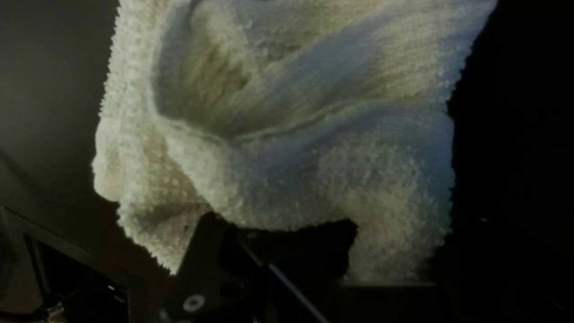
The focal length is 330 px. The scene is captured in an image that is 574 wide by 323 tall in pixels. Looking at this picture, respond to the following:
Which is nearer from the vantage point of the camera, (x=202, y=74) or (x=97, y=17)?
(x=202, y=74)

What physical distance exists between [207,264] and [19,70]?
0.19 m

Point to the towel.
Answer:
(287, 148)

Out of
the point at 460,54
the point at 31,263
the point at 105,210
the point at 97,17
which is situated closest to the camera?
the point at 460,54

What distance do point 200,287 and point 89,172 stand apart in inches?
6.91

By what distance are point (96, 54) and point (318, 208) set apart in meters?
0.14

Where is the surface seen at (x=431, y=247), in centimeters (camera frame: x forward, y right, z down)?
(10.8, 4.7, 2.8)

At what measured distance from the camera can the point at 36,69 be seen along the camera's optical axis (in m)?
0.19

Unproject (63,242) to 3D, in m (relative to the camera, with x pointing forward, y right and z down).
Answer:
(0.285, -0.194, 0.069)

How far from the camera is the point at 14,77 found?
0.20 meters

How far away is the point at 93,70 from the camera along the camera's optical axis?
0.17 m

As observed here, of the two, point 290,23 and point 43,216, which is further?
point 43,216

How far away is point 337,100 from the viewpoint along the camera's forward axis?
0.360 ft

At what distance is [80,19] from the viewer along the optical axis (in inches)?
6.40

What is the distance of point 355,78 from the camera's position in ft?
0.35

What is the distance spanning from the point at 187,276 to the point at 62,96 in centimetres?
16.3

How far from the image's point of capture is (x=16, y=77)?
0.20 meters

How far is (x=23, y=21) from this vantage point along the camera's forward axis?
0.18 meters
